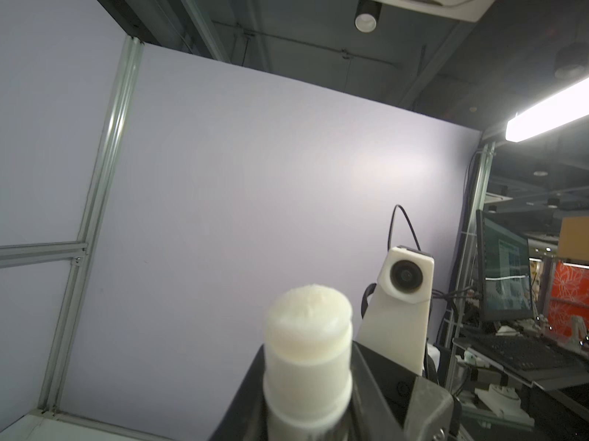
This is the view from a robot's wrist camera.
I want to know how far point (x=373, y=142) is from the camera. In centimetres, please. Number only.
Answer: 68.7
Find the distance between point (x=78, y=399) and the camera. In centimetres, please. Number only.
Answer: 72.4
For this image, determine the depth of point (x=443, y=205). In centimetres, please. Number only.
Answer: 67.6
